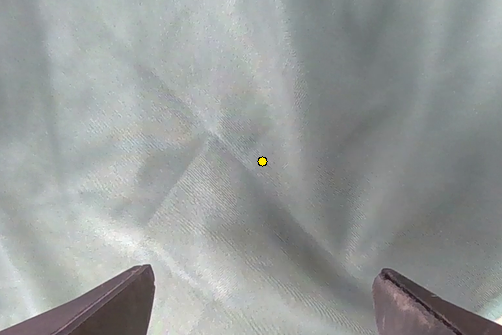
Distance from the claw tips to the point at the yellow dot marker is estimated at five centimetres.
